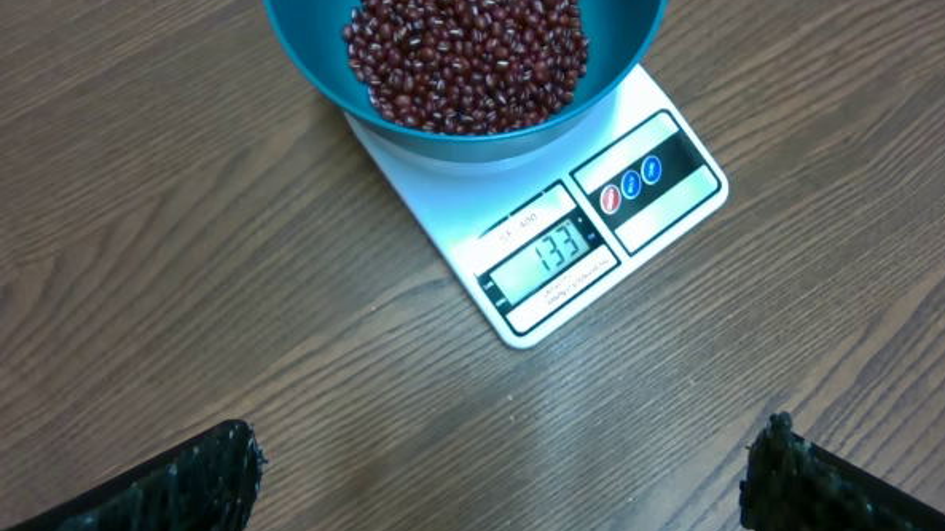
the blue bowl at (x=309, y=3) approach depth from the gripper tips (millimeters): 192
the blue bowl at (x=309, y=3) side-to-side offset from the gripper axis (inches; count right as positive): -4
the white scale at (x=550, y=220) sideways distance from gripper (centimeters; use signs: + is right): +2
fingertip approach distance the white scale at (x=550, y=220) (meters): 0.19
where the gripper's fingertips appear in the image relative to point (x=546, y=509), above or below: above
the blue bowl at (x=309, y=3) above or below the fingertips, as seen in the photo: above
